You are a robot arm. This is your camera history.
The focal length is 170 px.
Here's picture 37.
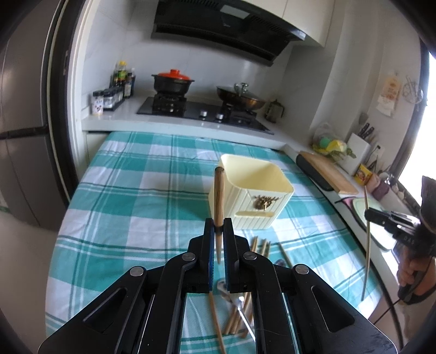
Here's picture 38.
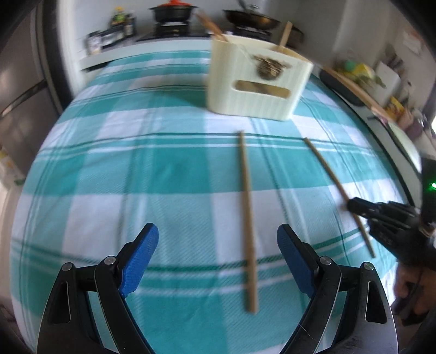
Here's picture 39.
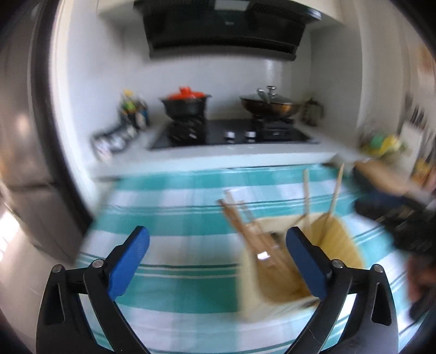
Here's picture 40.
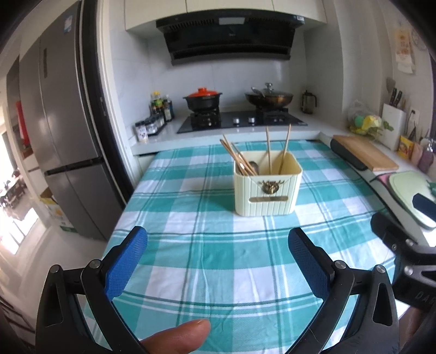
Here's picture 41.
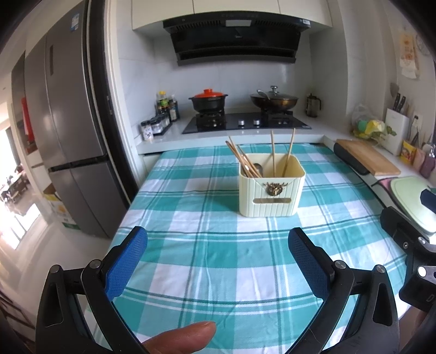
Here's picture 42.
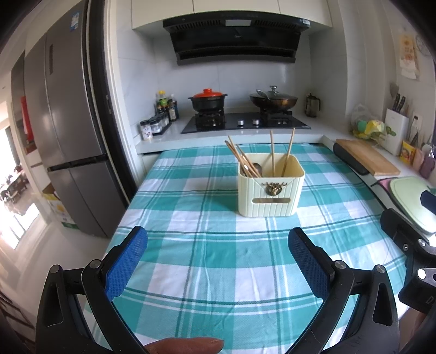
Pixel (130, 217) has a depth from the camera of 453mm.
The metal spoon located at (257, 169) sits 465mm from the camera.
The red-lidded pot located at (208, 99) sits 912mm from the camera.
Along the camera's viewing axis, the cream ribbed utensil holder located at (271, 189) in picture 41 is 370mm out.
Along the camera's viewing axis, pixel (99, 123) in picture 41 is 678mm out.
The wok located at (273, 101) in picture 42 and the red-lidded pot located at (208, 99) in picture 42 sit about 373mm from each other.
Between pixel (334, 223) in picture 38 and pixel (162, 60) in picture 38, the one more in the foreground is pixel (334, 223) in picture 38.
